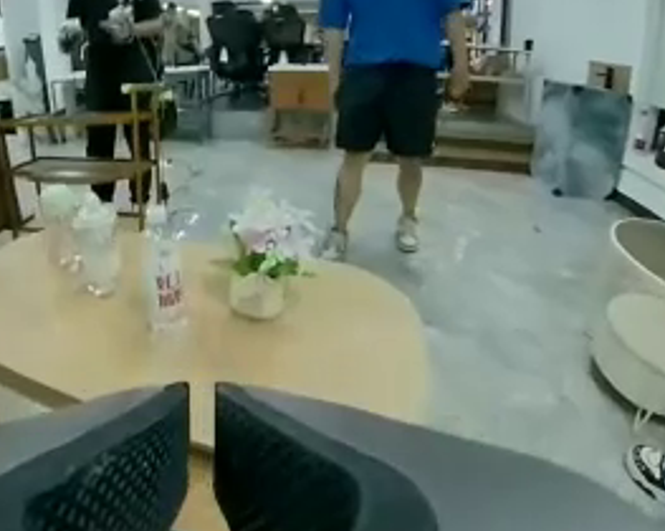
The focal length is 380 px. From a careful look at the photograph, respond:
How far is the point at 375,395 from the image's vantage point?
57.0 centimetres

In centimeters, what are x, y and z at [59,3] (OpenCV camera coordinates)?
(-289.1, -294.1, 289.4)

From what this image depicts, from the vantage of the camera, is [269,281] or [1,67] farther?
[1,67]

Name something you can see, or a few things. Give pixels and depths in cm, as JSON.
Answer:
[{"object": "table", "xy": [332, 335], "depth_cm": 67.3}]

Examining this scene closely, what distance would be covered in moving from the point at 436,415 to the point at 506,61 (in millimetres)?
4316

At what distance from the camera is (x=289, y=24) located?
3.50 m

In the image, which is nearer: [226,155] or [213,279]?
[213,279]

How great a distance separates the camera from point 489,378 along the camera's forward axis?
4.156 feet

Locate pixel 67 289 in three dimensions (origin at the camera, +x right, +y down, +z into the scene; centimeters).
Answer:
(-53.0, 6.7, 65.8)

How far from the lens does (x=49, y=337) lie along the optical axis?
1.772 ft

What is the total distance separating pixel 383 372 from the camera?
1.995 ft

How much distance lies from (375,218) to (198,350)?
1.75 m

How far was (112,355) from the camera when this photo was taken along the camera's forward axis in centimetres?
54.4

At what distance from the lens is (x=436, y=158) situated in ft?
10.53

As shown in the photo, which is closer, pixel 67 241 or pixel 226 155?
pixel 67 241

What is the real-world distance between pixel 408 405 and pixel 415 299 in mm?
1068

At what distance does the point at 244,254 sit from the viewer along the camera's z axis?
0.66 m

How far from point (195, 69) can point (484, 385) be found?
3.42m
